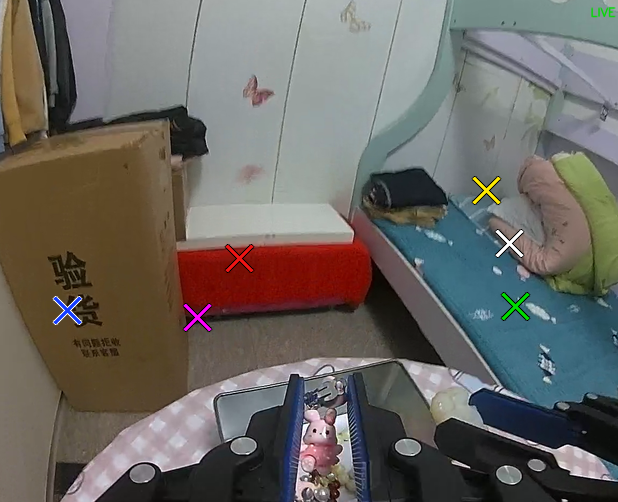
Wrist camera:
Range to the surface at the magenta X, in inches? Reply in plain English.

Depth: 52.6 in.

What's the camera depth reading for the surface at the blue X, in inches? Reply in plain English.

Around 26.8 in.

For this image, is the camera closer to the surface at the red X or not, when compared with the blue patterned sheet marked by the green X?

no

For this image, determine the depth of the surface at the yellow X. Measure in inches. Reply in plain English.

Roughly 68.1 in.

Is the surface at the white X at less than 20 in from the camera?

no

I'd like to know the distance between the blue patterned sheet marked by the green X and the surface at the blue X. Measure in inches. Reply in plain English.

My estimate is 53.0 in.

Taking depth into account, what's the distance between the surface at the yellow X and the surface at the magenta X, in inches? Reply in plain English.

They're about 65.9 in apart.

